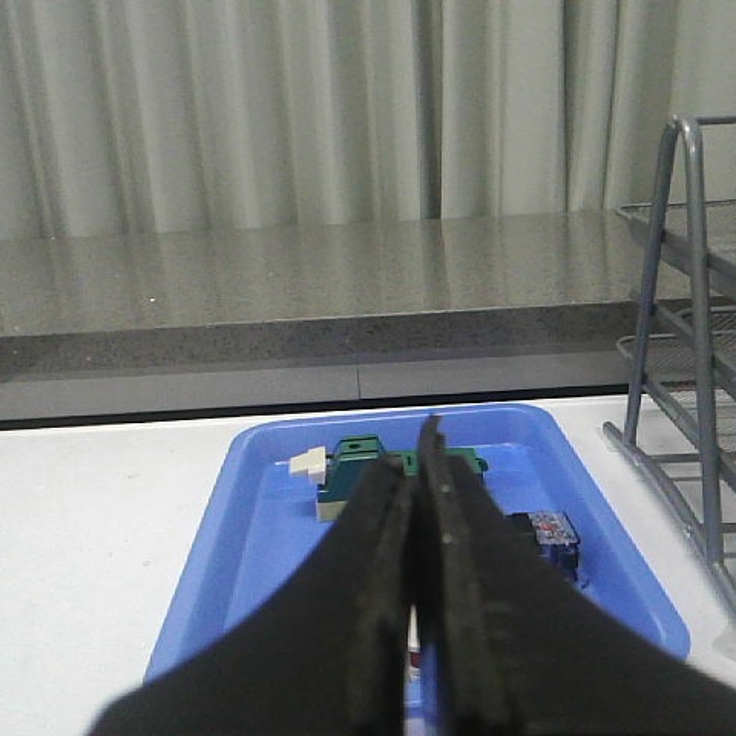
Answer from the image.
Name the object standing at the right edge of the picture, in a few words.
A grey metal wire rack
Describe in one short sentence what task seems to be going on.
A gripper seems to be reaching for small items in a blue tray.
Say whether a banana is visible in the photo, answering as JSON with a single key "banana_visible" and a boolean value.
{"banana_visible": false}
how far the blue plastic tray at (252, 522) from gripper fingers
Give it in inches. Answer in a sentence.
The blue plastic tray at (252, 522) sits 17.5in from the gripper's fingertips.
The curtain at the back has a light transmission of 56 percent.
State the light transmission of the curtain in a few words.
56 percent
